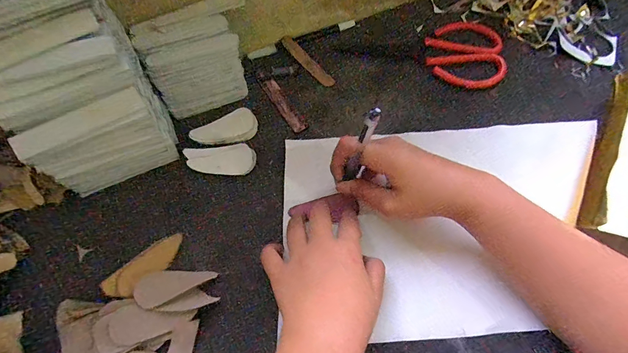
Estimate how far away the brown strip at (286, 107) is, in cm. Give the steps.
Endpoints: (260, 73), (302, 131)
Real span ≈ 8.6 cm
Span in the image = √((302 − 260)² + (131 − 73)²) = 72 px
Focal length ≈ 340 px
Depth = focal length × real span / span in the image = 340 × 8.6 / 72 = 40.6 cm
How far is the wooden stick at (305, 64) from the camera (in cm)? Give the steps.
Endpoints: (283, 37), (332, 86)
Real span ≈ 8.6 cm
Span in the image = √((332 − 283)² + (86 − 37)²) = 69 px
Depth = focal length × real span / span in the image = 340 × 8.6 / 69 = 42.4 cm
